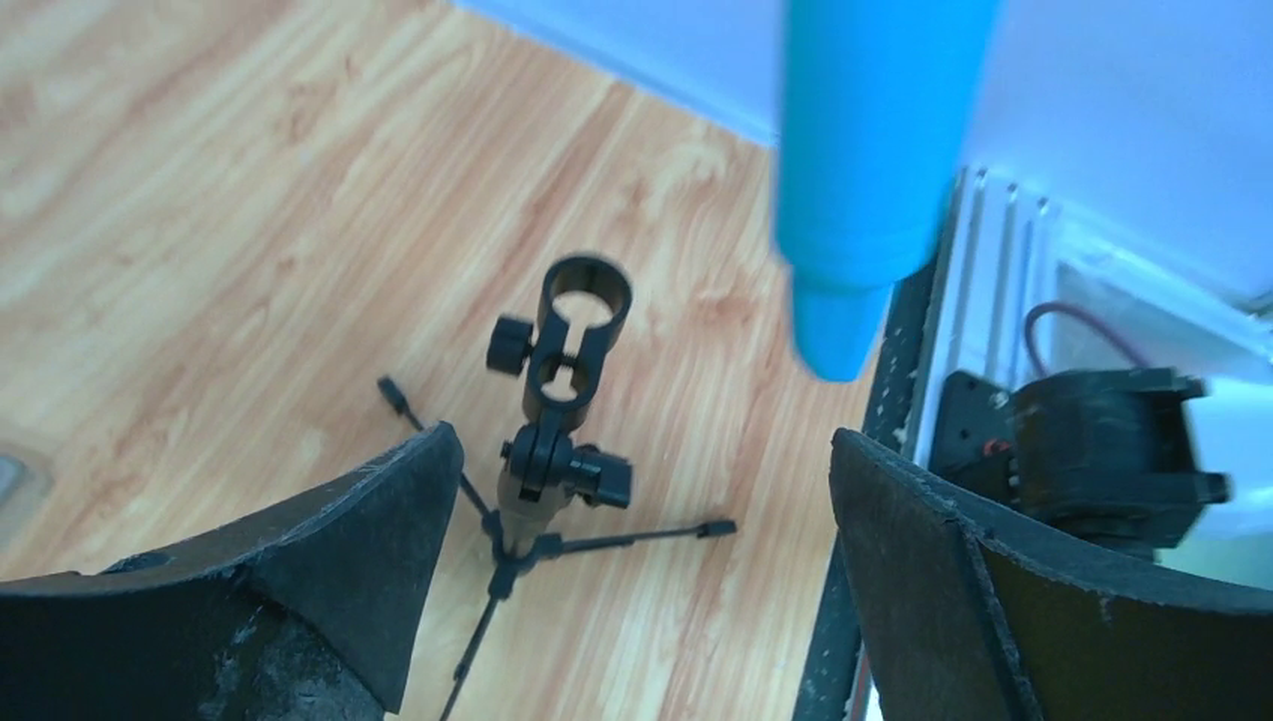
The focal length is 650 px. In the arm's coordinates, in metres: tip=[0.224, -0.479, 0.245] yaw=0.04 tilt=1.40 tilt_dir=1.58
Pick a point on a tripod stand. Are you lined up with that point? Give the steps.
Tripod stand: at (554, 472)
Going straight down, the gripper lands at: (620, 489)
Error right in the image ≈ -0.018 m
Error up in the image ≈ 0.003 m
Image right, in the arm's axes = (cos(yaw), sin(yaw)) = (cos(0.04), sin(0.04)) = (0.999, 0.040)
Image up, in the arm's axes = (-sin(yaw), cos(yaw)) = (-0.040, 0.999)
Move = error right · image right + error up · image up = -0.018 · (0.999, 0.040) + 0.003 · (-0.040, 0.999) = (-0.018, 0.002) m
New position = tip + move = (0.224, -0.479) + (-0.018, 0.002) = (0.206, -0.477) m
Length of the move = √((-0.018)² + 0.002²) = 0.018 m
Lined up (within 0.02 m)? 0.018 < 0.02, so yes
